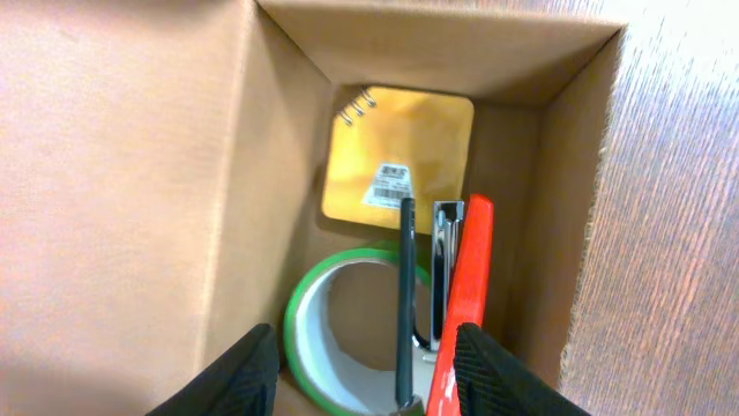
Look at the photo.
forward distance from the gripper tips along the gripper's axis to the cardboard box located at (170, 103) = 3.2 in
the cardboard box located at (170, 103) left-right offset relative to the gripper = 3.1 in to the left
Image up/down needed from the tool axis for the cardboard box located at (170, 103) = up
